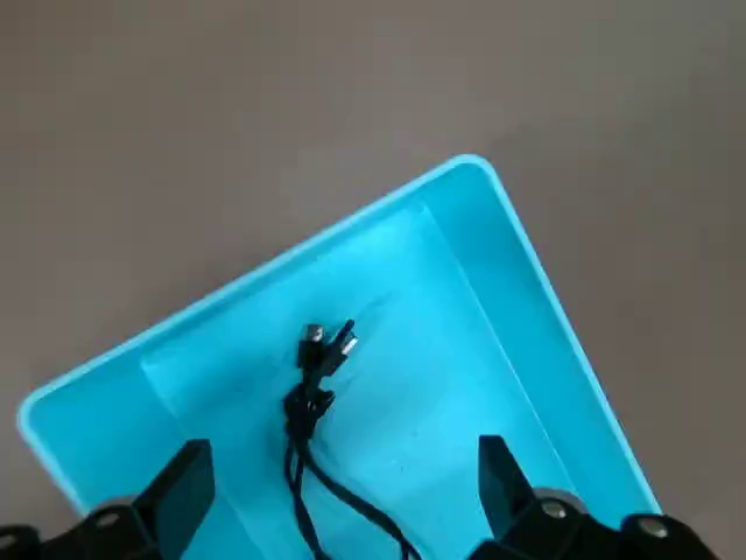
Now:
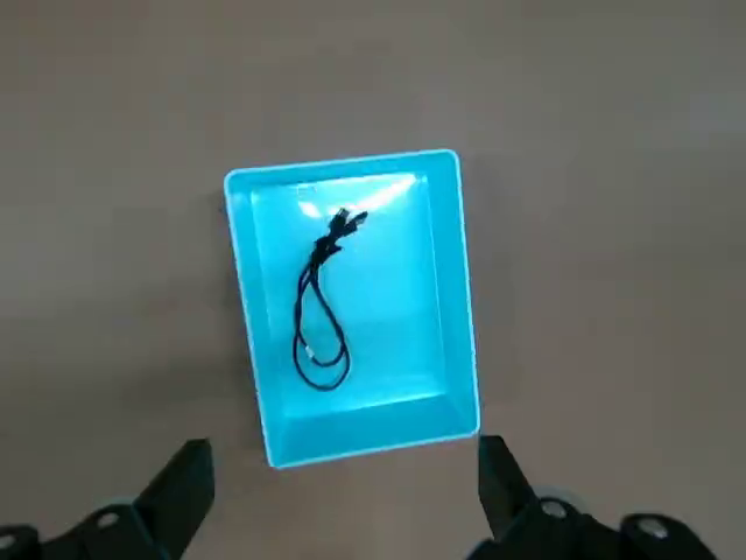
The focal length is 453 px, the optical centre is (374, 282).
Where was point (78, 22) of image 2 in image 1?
out of view
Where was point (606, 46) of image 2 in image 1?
out of view
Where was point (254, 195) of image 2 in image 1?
[148, 365]
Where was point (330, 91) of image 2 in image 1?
[205, 136]
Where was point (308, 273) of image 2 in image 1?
[295, 456]
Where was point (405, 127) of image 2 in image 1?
[359, 144]
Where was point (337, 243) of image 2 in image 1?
[322, 386]
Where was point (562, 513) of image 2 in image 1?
on the gripper
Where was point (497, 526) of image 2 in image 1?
on the gripper
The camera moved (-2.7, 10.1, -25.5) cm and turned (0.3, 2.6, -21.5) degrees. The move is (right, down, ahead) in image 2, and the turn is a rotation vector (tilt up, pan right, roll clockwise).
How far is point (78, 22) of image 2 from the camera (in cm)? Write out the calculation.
In image 1: out of view, so can't triangulate
Depth ≈ 49.9 cm
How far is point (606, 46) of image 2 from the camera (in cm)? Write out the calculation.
In image 1: out of view, so can't triangulate
Depth ≈ 57.5 cm
